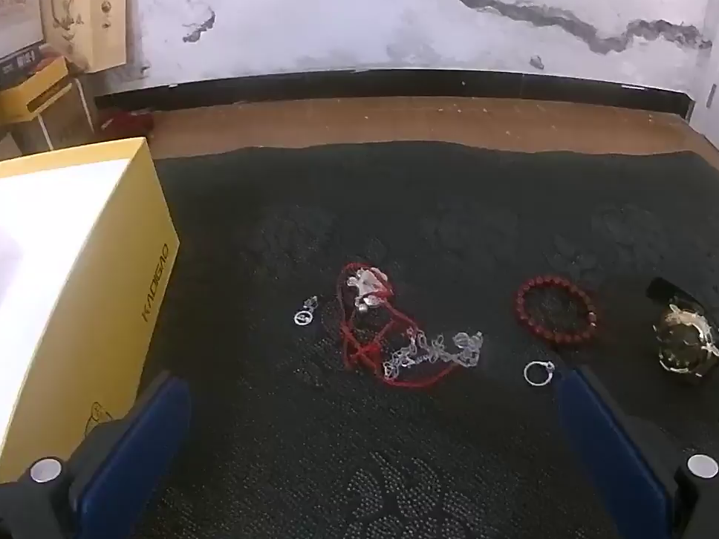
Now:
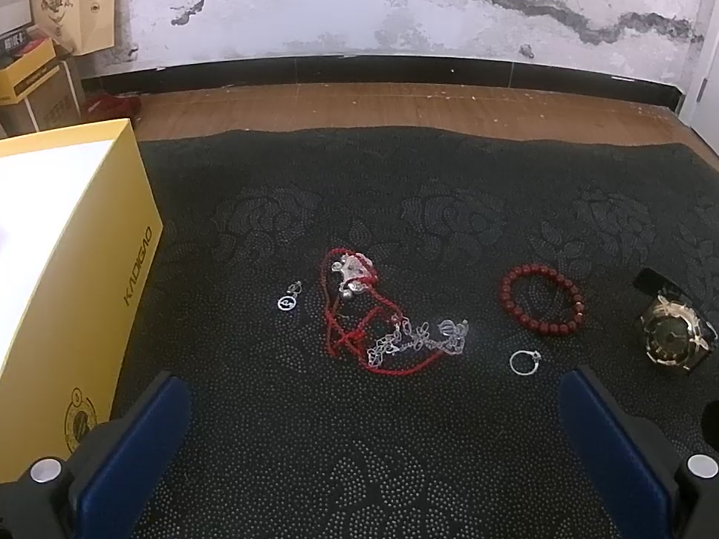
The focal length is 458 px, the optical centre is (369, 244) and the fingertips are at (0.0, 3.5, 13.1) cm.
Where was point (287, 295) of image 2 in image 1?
[303, 310]
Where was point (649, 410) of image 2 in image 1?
[662, 418]
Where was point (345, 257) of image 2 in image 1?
[360, 272]
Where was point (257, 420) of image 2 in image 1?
[276, 434]
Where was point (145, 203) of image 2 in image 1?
[161, 220]
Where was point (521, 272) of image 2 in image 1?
[535, 284]
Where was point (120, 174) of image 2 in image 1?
[137, 192]
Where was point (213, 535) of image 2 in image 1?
out of view
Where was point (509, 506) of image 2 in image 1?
[525, 515]
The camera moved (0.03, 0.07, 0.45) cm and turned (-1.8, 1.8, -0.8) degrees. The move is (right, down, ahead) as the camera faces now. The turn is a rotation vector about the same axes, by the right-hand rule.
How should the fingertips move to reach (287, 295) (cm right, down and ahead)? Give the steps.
In image 1: (303, 310)
Lens distortion: small
Corrected for the turn = (303, 310) rotated by (1.8, -1.8, 0.8) degrees = (288, 295)
Disparity in x = 288 - 287 = 1 px, too small to triangulate
Depth by eye ≈ 32.2 cm
Right of the camera = (x - centre x) * depth / focal length = (287 - 369) * 32.2 / 458 = -5.8 cm
Down from the camera = (y - centre y) * depth / focal length = (295 - 244) * 32.2 / 458 = 3.6 cm
Offset = (right, down, depth) - fingertips = (-5.8, 3.6, 32.2) - (0.0, 3.5, 13.1) = (-5.8, 0.1, 19.1) cm
Between the fingers? no
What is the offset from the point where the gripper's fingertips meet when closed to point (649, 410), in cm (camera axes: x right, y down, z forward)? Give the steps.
In image 1: (662, 418)
Lens distortion: too large to triangulate
Depth by eye ≈ 25.2 cm
Right of the camera ≈ 18.9 cm
Down from the camera ≈ 11.3 cm
Offset = (right, down, depth) - fingertips = (18.9, 11.3, 25.2) - (0.0, 3.5, 13.1) = (18.9, 7.8, 12.1) cm
Between the fingers? no
